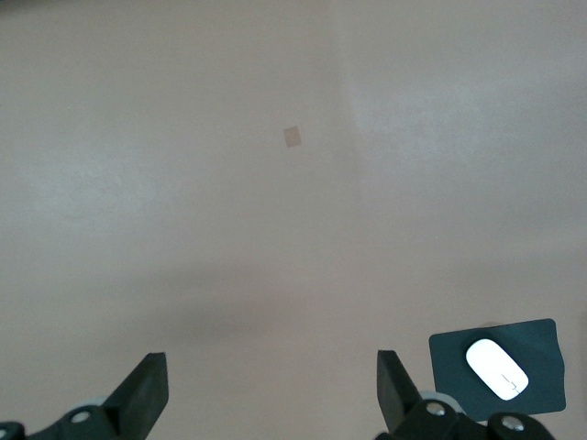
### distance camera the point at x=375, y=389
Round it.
60 cm

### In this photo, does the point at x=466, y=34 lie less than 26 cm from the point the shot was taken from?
no

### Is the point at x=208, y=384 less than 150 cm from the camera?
yes

